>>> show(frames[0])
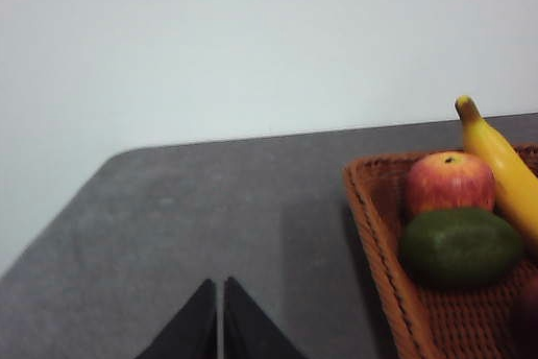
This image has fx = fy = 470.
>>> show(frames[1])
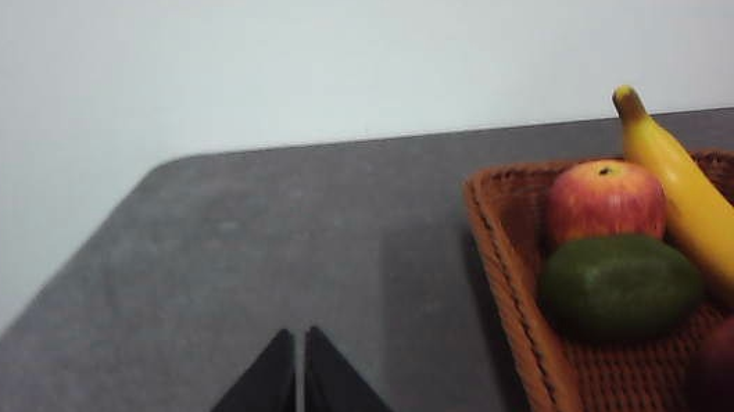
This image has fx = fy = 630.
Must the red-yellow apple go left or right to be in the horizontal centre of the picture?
Left
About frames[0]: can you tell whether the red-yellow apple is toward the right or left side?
Right
